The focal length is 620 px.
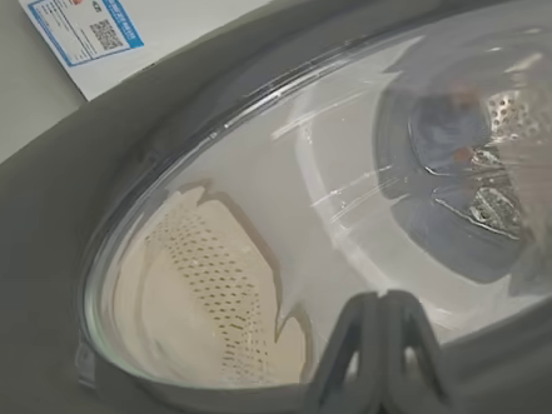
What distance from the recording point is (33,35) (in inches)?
25.14

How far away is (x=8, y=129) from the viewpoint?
0.613 meters

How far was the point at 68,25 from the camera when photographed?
0.658 m

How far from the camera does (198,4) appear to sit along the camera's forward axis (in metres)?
0.565
